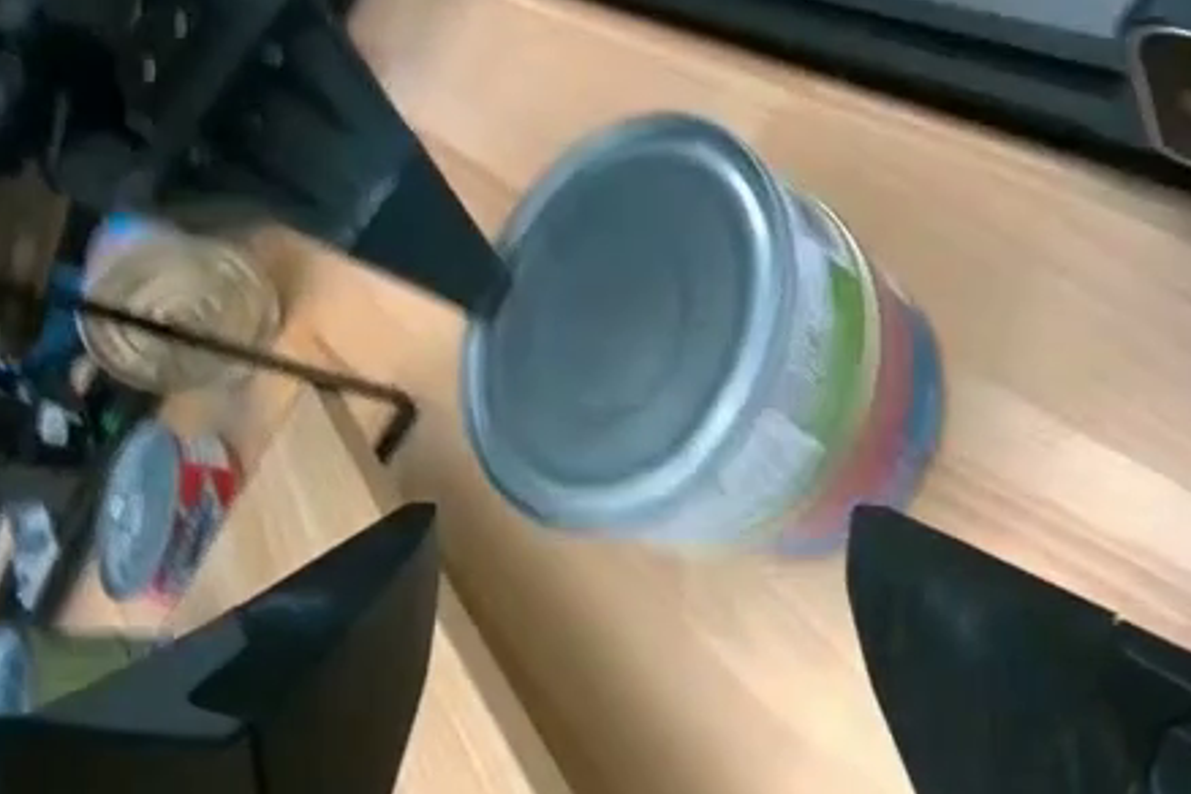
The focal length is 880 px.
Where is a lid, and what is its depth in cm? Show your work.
Pixel: (624, 360)
Endpoints: (564, 522), (701, 121)
Apparent size = sqrt((701 - 564)^2 + (522 - 121)^2) = 424 px
Actual size: about 8.5 cm
Distance = focal length * actual size / apparent size = 880 * 8.5 / 424 = 17.6 cm
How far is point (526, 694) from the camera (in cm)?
27.2
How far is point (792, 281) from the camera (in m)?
0.154
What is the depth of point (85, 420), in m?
0.511
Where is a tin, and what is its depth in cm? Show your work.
Pixel: (169, 488)
Endpoints: (138, 597), (186, 436)
Apparent size = sqrt((186 - 138)^2 + (597 - 436)^2) = 168 px
Actual size: about 7.5 cm
Distance = focal length * actual size / apparent size = 880 * 7.5 / 168 = 39.3 cm
